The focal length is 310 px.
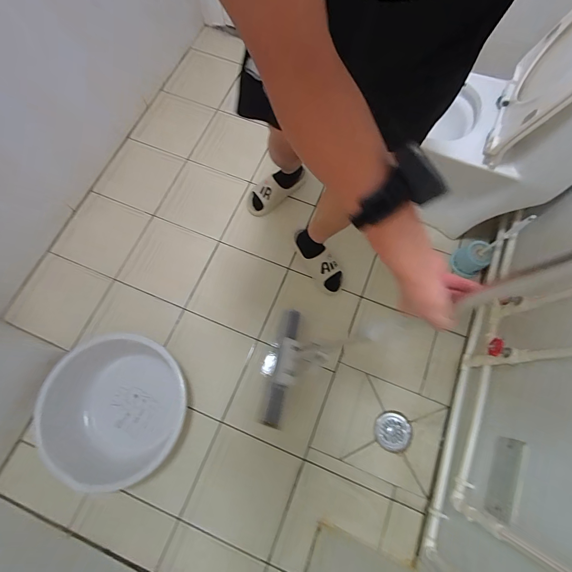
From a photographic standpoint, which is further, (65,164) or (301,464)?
(65,164)

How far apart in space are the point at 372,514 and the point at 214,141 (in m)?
1.587

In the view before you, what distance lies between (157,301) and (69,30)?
103.2 centimetres

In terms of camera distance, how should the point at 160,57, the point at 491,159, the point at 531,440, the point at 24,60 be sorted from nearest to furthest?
the point at 531,440 → the point at 491,159 → the point at 24,60 → the point at 160,57

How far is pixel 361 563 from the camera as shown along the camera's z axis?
0.935 m

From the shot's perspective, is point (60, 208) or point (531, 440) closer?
point (531, 440)

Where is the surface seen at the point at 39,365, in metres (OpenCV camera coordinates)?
(-0.942, 0.303, 1.196)

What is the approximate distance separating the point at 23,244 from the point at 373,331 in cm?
128.6

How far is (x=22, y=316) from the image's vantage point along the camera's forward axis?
114.6 cm

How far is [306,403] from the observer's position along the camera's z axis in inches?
43.38

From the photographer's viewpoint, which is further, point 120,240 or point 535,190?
point 120,240

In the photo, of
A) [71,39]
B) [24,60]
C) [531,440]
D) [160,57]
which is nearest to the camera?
[531,440]

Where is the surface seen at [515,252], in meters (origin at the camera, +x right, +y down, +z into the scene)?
(0.741, -0.109, 1.008)

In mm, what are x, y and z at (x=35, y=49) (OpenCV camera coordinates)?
(-827, -782, 1034)

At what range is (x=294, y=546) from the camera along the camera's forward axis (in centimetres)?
95.7

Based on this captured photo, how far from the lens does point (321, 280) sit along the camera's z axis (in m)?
1.169

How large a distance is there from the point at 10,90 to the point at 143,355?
925mm

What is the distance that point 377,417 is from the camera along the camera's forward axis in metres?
1.090

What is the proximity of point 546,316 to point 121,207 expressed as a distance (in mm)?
1508

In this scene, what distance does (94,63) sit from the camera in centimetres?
125.3

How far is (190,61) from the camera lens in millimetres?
1593

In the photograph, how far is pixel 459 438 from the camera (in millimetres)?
917

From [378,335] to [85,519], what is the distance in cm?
114.5
